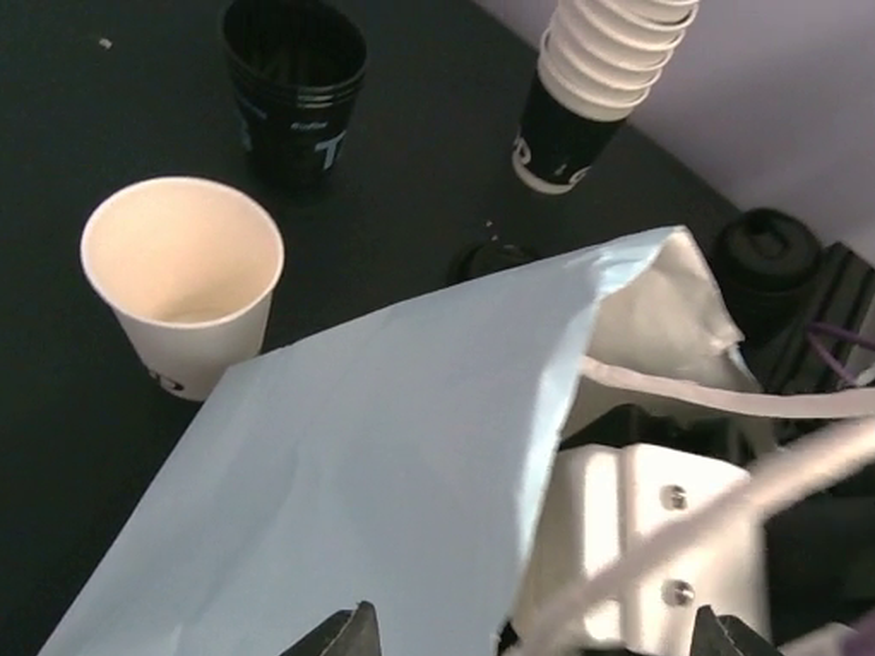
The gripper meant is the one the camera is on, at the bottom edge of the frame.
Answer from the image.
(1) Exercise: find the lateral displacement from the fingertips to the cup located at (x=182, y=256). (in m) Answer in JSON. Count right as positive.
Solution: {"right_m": -0.195}
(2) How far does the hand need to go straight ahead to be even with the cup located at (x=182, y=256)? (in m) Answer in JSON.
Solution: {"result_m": 0.289}
